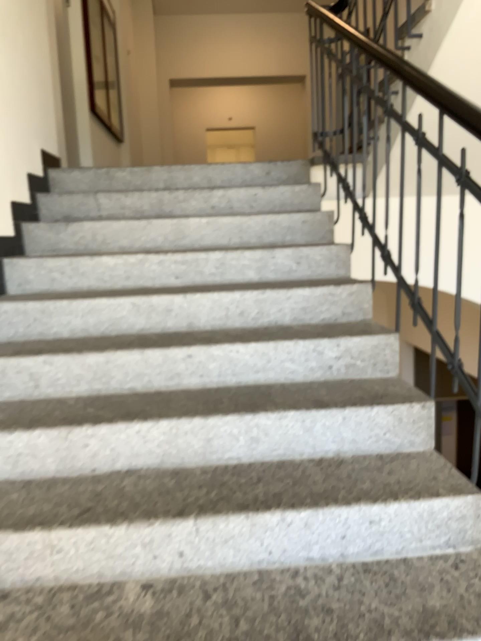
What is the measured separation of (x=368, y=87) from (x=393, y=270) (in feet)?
3.84

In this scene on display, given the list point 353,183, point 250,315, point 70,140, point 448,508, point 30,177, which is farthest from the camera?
point 70,140

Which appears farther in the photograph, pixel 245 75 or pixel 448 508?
pixel 245 75

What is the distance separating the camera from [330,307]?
1926mm

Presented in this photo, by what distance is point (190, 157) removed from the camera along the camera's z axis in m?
2.34

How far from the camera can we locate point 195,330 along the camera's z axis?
1.86 m

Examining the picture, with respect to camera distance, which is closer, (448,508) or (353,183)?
(448,508)

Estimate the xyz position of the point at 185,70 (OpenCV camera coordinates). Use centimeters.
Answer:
(-32, -144, 319)

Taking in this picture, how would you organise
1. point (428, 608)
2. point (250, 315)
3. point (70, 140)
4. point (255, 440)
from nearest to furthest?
point (428, 608) → point (255, 440) → point (250, 315) → point (70, 140)

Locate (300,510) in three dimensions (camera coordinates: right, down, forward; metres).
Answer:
(0.16, 0.51, 1.40)

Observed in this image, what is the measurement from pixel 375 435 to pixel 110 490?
0.81m

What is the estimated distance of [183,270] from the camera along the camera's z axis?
1893mm

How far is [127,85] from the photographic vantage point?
9.43 feet

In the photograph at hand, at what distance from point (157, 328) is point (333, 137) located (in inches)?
64.8

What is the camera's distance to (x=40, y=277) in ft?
6.72

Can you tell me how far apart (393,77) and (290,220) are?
687 mm

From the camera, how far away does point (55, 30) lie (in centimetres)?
320

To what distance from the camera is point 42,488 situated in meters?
1.55

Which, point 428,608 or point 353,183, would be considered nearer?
point 428,608

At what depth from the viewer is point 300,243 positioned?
227 centimetres

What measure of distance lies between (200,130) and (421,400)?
1574mm

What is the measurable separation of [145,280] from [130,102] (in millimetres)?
1207

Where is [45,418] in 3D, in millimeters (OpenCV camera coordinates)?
(-590, 318, 1636)
